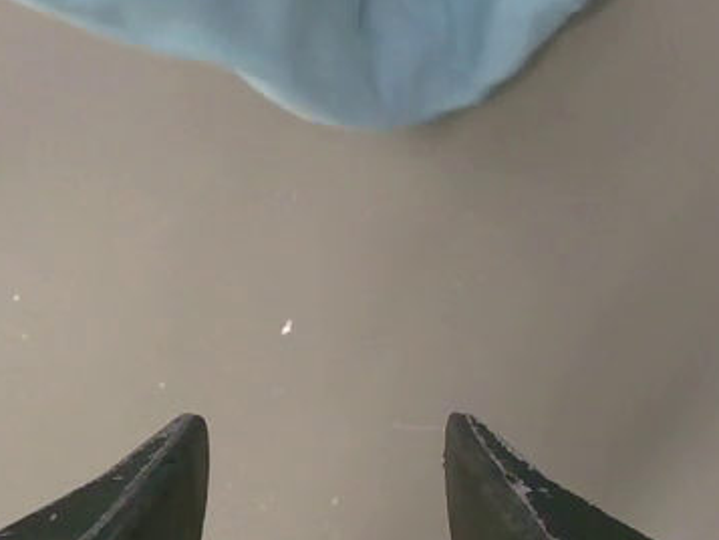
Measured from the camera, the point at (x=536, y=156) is 322 millimetres away.
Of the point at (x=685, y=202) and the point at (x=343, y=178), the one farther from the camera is the point at (x=343, y=178).
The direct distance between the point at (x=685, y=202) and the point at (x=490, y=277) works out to 78 millimetres.
